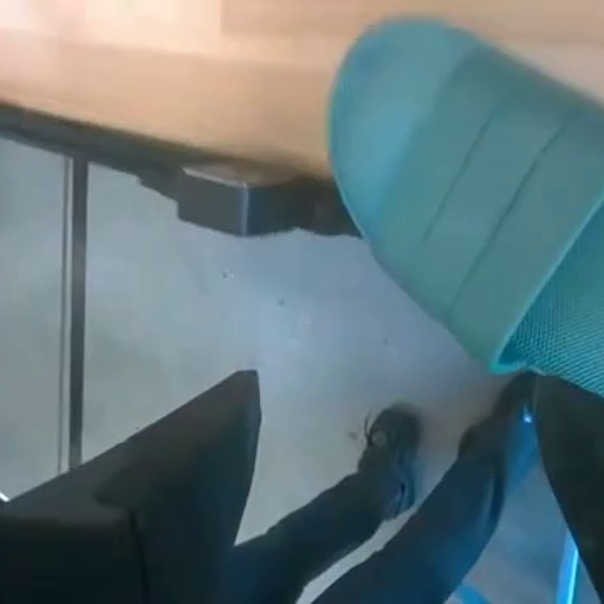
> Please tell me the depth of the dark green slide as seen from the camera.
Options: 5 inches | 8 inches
8 inches
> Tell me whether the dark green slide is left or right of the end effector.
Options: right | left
right
